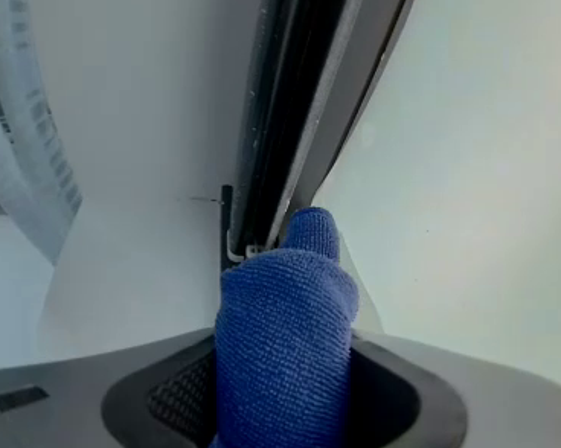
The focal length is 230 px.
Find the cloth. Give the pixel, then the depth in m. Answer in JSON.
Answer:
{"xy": [282, 378], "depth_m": 0.072}

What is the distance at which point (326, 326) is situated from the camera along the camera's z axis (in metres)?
0.079

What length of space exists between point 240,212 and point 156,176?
20.4cm

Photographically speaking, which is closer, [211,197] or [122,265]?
[122,265]

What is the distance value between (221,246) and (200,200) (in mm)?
124

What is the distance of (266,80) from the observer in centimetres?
13.3

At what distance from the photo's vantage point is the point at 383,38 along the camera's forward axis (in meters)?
0.141

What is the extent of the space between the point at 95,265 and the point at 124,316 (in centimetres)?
9.1

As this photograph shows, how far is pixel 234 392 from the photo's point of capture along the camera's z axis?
0.075 meters

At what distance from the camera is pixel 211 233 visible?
1.210 ft

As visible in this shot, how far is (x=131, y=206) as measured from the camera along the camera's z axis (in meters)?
0.356

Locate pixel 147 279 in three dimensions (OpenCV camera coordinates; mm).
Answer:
(-185, 79, 293)

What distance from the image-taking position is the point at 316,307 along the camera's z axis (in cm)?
7.9

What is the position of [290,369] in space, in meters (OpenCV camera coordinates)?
(0.003, 0.050, 0.073)

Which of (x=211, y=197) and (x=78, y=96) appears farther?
(x=211, y=197)

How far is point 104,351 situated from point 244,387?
263 millimetres

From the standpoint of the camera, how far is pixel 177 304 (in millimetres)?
286

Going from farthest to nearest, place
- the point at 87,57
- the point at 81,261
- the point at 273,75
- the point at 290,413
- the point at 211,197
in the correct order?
the point at 211,197 → the point at 81,261 → the point at 87,57 → the point at 273,75 → the point at 290,413
